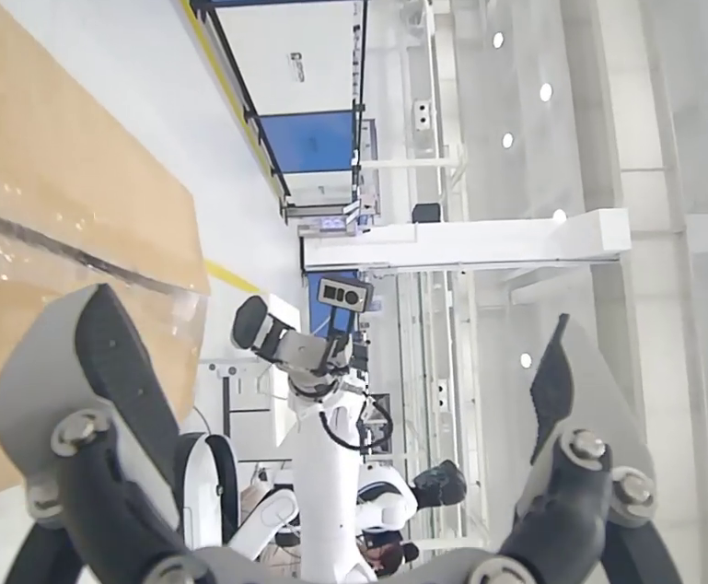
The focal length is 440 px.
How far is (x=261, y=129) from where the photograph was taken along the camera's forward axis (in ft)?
14.182

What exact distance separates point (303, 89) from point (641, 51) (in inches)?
147.37

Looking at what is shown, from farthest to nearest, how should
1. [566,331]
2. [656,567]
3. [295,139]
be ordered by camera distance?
[295,139] > [566,331] > [656,567]

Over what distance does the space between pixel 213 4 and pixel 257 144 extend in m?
1.795

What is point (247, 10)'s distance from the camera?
113.08 inches

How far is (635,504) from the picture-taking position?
0.253 feet

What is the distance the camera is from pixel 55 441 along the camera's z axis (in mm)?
74

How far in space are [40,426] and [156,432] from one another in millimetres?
24

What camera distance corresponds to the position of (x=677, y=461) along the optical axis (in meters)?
4.532

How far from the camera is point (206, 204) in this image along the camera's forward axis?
10.100 feet

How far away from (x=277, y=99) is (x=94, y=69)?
2.386m

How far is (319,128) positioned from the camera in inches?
172.66

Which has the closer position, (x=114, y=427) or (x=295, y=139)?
(x=114, y=427)

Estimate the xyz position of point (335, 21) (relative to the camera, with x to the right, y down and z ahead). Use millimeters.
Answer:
(-130, -1887, 3044)

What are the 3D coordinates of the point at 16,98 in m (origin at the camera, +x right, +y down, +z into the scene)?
(-0.168, -0.097, 0.208)

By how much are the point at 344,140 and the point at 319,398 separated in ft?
14.700

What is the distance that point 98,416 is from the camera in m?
0.078

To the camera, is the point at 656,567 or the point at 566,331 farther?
the point at 566,331

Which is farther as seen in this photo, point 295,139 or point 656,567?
point 295,139

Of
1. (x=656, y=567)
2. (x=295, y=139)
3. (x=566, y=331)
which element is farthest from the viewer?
(x=295, y=139)

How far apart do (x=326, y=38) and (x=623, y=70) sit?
11.305 ft

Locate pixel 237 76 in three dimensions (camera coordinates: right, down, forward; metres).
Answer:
(-0.956, -1.762, 3.554)

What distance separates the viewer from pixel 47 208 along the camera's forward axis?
220 millimetres
